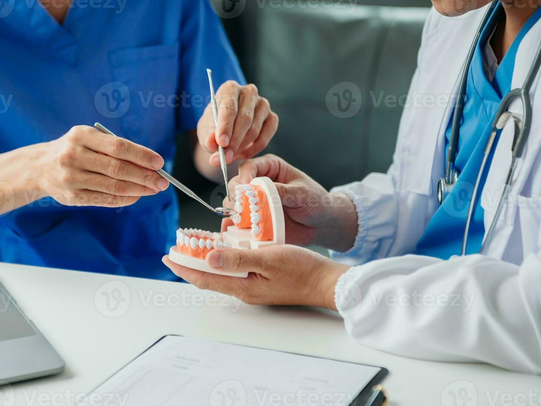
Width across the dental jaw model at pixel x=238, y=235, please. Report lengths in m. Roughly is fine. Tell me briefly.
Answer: 0.08 metres
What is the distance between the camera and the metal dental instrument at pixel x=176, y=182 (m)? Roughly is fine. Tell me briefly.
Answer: Roughly 0.92 metres.
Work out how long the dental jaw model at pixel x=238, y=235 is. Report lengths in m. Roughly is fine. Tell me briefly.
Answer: Roughly 0.11 metres.
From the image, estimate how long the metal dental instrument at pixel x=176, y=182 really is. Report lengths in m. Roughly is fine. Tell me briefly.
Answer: About 0.15 metres, I think.
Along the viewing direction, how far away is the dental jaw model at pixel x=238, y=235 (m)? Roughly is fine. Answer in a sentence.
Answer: That's 0.95 metres.
